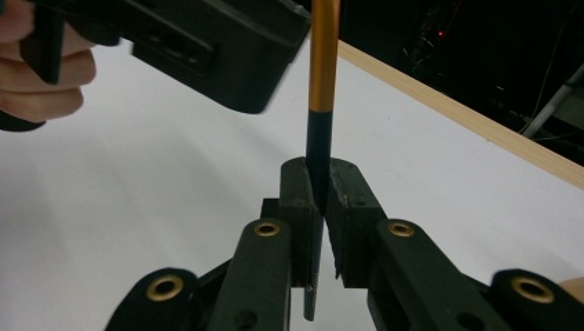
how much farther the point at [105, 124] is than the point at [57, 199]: 6.3 cm
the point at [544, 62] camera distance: 138.7 cm
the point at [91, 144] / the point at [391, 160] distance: 26.5 cm
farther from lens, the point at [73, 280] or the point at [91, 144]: the point at [91, 144]
